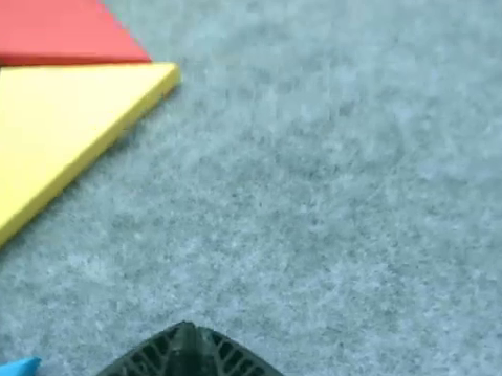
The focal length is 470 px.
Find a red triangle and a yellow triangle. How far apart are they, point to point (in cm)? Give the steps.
Red triangle: pixel (30, 29), depth ≈ 18.0 cm
Yellow triangle: pixel (61, 115), depth ≈ 17.2 cm
Difference across the image ≈ 3.8 cm
Depth difference = 18.0 − 17.2 = 0.8 cm
Distance = √(difference across the image² + depth difference²) = √(3.8² + 0.8²) = 3.9 cm
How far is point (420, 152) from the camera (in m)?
0.17
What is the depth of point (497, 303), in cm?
15.8
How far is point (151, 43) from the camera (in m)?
0.18
